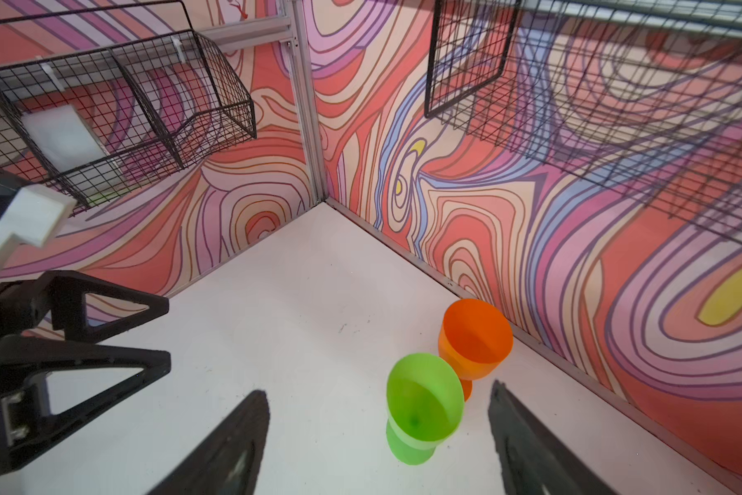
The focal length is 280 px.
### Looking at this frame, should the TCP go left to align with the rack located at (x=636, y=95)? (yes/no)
no

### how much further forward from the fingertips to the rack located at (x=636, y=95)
26.2 cm

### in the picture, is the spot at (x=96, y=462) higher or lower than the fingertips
lower

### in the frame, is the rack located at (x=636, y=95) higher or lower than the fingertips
higher

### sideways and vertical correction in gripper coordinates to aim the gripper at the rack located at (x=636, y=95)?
right by 27.9 cm, up by 9.0 cm

